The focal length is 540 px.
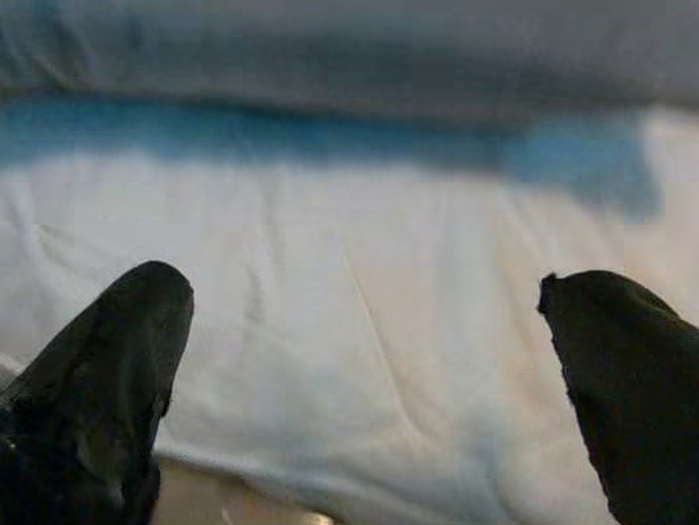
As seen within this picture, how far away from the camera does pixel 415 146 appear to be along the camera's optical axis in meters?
0.246

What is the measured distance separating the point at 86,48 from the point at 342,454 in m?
0.194

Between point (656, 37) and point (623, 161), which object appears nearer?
point (656, 37)

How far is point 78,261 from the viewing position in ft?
0.799

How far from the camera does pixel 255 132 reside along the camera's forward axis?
0.248m

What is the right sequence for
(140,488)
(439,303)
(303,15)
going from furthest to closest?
(439,303), (303,15), (140,488)

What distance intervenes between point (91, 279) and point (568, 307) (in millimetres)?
215

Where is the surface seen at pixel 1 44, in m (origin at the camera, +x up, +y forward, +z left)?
(0.085, 0.199, 0.136)

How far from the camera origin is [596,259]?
22.8 cm

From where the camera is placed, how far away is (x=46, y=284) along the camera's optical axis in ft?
0.807

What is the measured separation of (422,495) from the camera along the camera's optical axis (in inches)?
9.48

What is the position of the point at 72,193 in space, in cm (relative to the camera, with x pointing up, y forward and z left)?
(3.2, 24.7, 13.2)

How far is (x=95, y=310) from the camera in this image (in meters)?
0.077

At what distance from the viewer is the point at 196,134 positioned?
249mm

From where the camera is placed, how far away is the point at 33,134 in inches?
9.99

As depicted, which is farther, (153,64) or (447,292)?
(447,292)

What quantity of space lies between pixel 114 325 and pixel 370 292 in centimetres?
16.1

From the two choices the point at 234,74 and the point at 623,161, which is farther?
the point at 623,161

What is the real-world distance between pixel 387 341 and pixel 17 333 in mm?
178

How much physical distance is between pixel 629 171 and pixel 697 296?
2.37 inches

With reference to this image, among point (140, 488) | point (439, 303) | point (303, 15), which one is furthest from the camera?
point (439, 303)

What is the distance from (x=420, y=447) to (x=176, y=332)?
0.530 ft

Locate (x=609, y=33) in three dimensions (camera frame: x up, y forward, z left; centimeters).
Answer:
(7.0, 16.4, -8.0)
